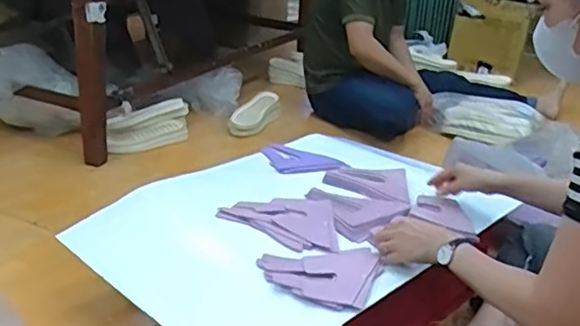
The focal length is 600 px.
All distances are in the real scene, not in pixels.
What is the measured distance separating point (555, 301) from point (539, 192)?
1.256 ft

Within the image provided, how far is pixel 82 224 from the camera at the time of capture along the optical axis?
1.109m

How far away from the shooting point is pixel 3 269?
1.272m

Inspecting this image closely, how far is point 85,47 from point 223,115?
0.700 metres

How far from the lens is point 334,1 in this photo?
6.902ft

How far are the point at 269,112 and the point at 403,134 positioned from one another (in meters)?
0.494

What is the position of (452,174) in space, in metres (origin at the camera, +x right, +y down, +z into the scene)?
(0.317, 0.023, 1.166)

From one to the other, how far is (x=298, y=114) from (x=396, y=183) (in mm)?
1044

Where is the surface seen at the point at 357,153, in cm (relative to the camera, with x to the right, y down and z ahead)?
(16.4, -2.2, 145.7)

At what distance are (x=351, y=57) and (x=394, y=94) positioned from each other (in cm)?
21.3

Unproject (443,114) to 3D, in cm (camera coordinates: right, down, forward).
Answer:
(57.1, -18.3, 222.9)

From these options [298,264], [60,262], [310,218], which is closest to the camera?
[298,264]

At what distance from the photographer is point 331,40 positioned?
218.4 centimetres

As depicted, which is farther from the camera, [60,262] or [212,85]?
[212,85]

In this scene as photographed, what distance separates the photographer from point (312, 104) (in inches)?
92.10

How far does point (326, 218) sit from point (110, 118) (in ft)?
3.300

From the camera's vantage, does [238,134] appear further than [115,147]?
Yes

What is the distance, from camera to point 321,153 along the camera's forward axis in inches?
57.86

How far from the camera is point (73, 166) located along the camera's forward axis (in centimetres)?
175.0

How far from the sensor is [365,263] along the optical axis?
3.246 feet

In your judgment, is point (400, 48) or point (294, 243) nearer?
point (294, 243)

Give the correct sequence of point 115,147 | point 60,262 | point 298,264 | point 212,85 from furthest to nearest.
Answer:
point 212,85 > point 115,147 > point 60,262 > point 298,264

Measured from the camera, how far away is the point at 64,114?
199.4 centimetres
